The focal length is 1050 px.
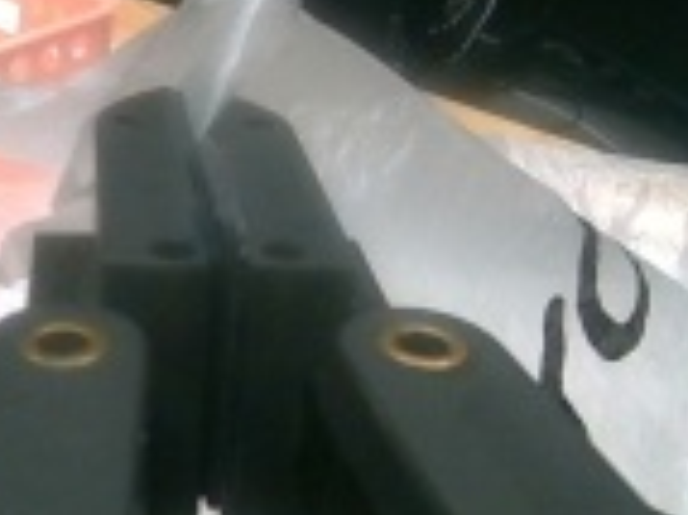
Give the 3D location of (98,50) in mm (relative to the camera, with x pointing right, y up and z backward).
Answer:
(-96, 81, -400)

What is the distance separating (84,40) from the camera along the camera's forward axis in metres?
0.390

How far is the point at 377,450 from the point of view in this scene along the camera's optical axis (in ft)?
0.226

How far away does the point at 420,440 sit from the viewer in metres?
0.067

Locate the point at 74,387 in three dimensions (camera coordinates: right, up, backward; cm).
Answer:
(-1.7, -0.8, -6.7)

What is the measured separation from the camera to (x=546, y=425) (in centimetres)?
7.0

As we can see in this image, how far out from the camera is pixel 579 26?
80.62 inches

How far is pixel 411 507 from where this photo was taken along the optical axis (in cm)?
6.5

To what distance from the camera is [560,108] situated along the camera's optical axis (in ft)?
6.377

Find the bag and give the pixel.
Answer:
(526, 175)

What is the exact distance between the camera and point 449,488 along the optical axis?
63mm
